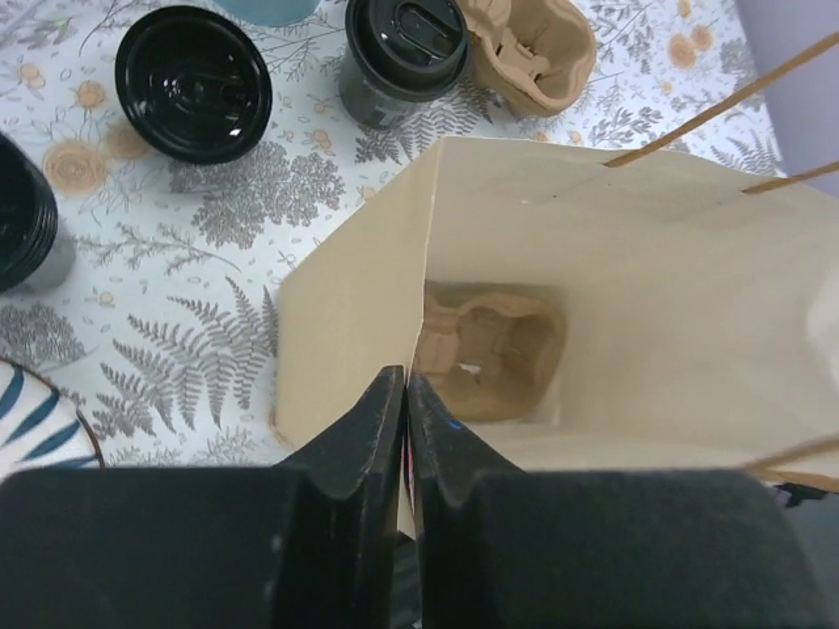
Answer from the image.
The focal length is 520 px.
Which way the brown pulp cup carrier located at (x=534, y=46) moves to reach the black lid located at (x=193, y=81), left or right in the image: left.
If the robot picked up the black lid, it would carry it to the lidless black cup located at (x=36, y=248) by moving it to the left in the frame.
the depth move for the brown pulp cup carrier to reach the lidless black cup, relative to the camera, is closer
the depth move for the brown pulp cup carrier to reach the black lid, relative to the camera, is closer
